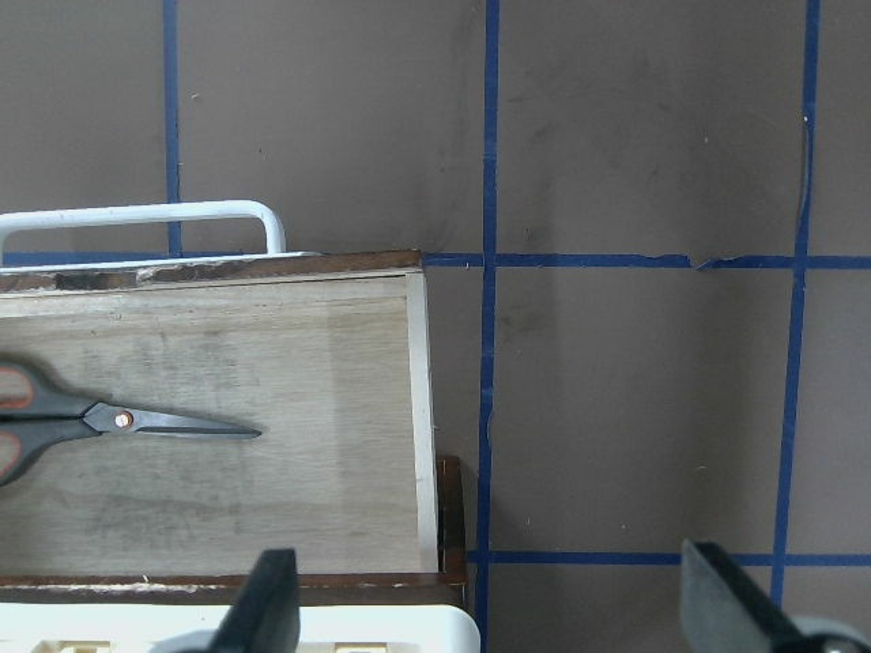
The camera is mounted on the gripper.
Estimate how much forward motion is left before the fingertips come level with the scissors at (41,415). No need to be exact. Roughly 21 cm ahead of the tips.
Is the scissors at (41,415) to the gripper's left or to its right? Left, that's it.
